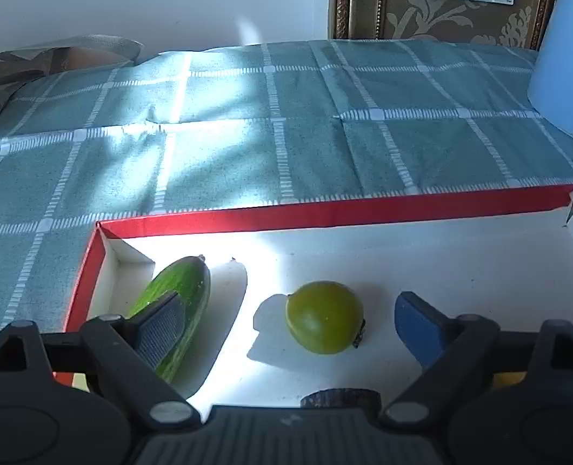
[INFO] camera depth of the surface at (24, 79): 42.2 centimeters
[INFO] the surface at (482, 1)/the surface at (104, 269) farther from lens: The surface at (482, 1)
[INFO] the surface at (370, 83) minus the surface at (436, 292) depth: 17.4 centimeters
[INFO] more distant: the surface at (9, 98) or the surface at (326, 351): The surface at (9, 98)
[INFO] the surface at (24, 79) → the surface at (104, 269) length: 39.0 centimeters
[INFO] spatial distance the surface at (9, 98) to the surface at (482, 1): 67.9 centimeters
